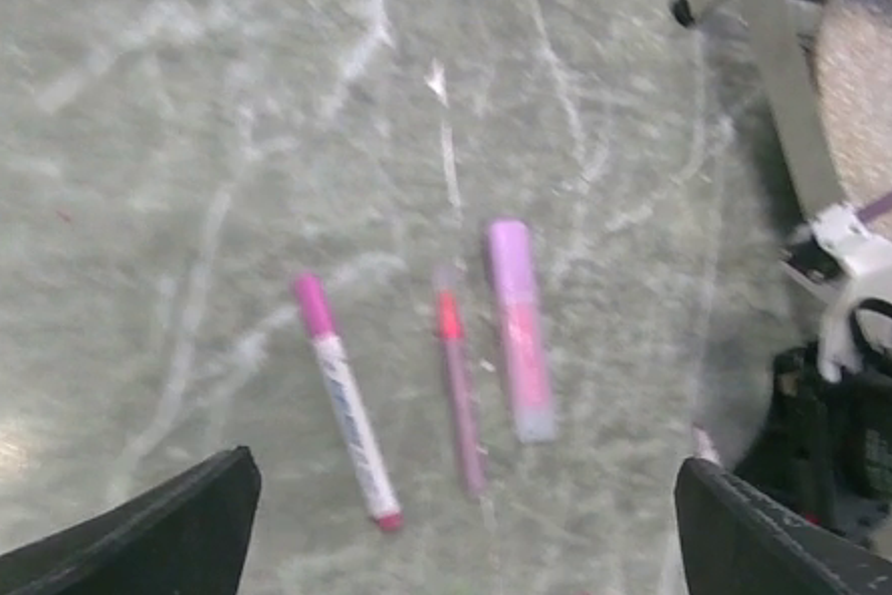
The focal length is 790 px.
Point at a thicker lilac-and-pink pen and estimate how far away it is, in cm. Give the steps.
Pixel: (521, 330)
Opposite edges: (505, 220), (538, 441)
Size in the image = sqrt((538 - 505)^2 + (441 - 220)^2) = 223 px
True size: about 11.7 cm
Depth = focal length * true size / size in the image = 790 * 11.7 / 223 = 41.4 cm
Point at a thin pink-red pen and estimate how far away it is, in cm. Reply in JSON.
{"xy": [459, 394], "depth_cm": 39.1}
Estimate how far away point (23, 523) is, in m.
0.29
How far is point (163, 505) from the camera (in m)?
0.11
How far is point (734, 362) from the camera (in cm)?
50.9
